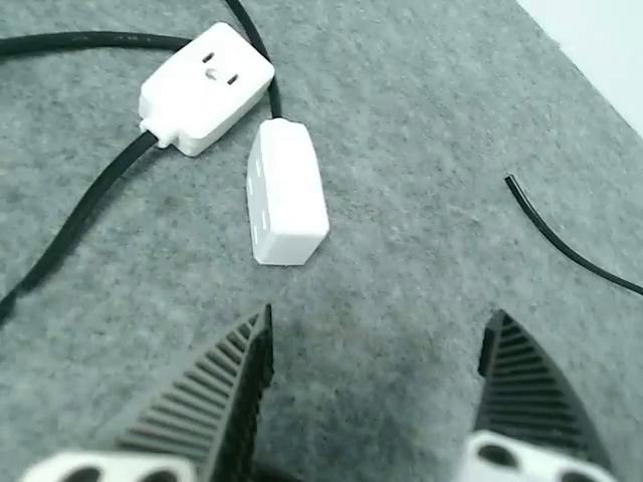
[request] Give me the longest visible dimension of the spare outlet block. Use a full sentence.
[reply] From one end to the other, the spare outlet block is roughly 5.6 centimetres.
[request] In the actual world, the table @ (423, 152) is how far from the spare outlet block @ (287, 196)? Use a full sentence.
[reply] The direct distance between the table and the spare outlet block works out to 11.6 centimetres.
